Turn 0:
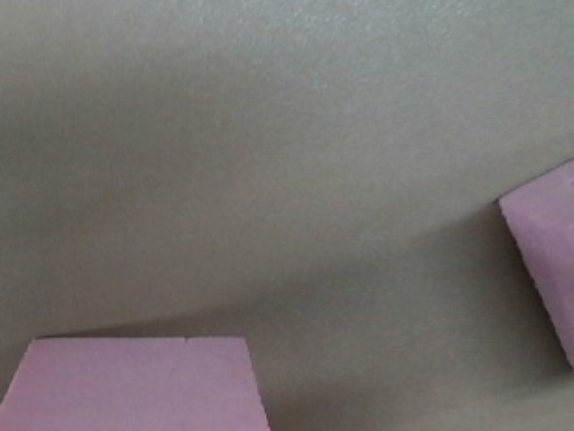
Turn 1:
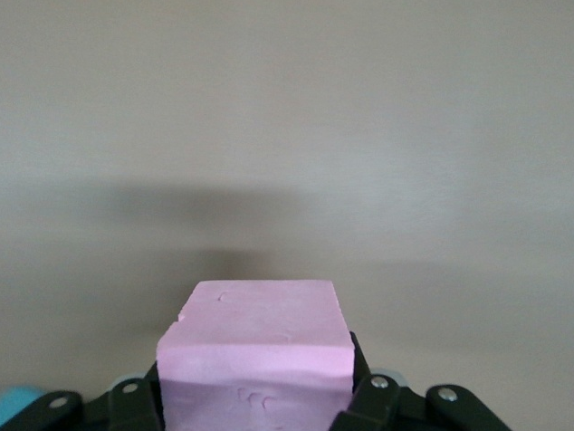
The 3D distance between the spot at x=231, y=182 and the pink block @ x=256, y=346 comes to 0.190m.
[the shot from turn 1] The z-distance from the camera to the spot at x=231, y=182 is 0.284m.
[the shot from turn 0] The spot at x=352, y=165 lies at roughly 0.200m from the camera.
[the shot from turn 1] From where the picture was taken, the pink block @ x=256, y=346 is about 0.110m away.
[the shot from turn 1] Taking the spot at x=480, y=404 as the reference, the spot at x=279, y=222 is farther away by 0.187m.
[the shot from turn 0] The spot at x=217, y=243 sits 0.200m from the camera.
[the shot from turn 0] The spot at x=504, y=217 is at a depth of 0.209m.
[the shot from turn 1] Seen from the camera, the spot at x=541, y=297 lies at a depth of 0.290m.
